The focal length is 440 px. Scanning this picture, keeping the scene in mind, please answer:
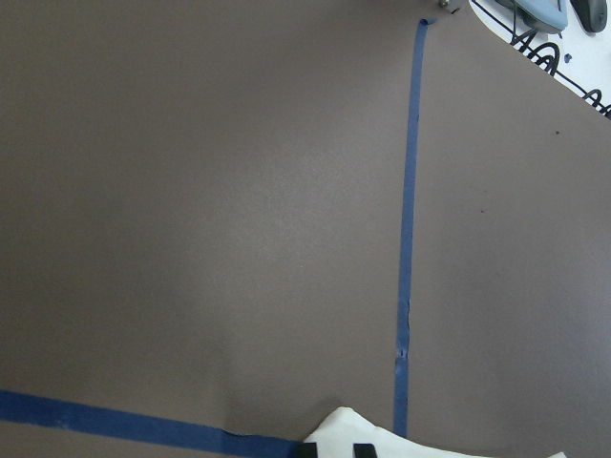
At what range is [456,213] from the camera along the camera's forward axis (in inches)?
13.04

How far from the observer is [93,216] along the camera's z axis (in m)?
0.202

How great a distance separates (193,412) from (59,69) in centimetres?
17.5

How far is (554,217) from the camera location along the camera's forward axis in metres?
0.397

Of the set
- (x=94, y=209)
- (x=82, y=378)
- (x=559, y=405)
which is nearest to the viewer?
(x=82, y=378)

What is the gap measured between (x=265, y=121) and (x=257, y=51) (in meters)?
0.051

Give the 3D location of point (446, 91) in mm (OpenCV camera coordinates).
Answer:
(118, -118, 374)

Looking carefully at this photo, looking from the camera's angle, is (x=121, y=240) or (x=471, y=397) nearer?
(x=121, y=240)

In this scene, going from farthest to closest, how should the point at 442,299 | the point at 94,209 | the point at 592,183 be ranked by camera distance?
the point at 592,183
the point at 442,299
the point at 94,209

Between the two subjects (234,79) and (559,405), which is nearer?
(234,79)

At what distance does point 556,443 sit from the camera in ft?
1.008

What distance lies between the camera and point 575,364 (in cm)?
34.5

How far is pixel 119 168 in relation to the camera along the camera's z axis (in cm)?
21.5

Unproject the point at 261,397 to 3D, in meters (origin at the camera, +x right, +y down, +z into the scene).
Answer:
(-0.022, 0.080, 0.214)

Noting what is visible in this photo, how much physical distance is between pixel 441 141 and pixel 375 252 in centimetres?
12.6

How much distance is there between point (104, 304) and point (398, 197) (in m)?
0.196

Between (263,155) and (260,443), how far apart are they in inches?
6.02

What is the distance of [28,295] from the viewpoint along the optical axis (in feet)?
0.588

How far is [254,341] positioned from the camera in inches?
8.71

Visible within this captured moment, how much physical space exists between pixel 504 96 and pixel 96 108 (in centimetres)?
36.0

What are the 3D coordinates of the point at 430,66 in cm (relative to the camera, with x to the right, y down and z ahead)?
(10.4, -13.9, 37.3)

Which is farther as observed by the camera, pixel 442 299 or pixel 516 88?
pixel 516 88

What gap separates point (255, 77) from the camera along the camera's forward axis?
0.274 metres
